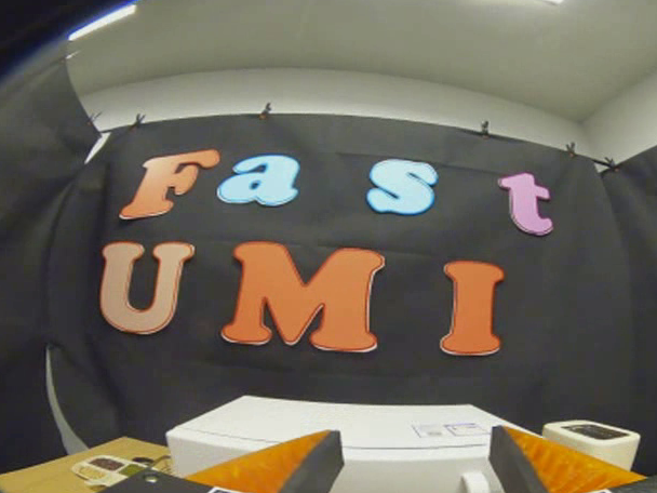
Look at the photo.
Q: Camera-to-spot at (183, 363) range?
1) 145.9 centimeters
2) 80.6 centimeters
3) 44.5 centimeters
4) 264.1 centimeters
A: 2) 80.6 centimeters
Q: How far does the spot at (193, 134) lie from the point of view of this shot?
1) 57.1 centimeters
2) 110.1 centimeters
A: 2) 110.1 centimeters
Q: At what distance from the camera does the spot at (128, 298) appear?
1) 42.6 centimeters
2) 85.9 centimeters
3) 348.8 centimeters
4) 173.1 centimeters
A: 2) 85.9 centimeters
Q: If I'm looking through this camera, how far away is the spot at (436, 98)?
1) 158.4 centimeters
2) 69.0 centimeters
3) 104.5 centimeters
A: 1) 158.4 centimeters
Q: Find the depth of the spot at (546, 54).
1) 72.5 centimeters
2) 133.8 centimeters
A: 2) 133.8 centimeters
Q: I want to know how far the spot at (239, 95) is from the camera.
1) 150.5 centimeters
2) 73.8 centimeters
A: 1) 150.5 centimeters
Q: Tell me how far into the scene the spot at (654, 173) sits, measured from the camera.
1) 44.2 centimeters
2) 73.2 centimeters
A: 2) 73.2 centimeters
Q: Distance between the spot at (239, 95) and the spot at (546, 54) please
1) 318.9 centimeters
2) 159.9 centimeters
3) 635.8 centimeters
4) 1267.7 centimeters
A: 2) 159.9 centimeters
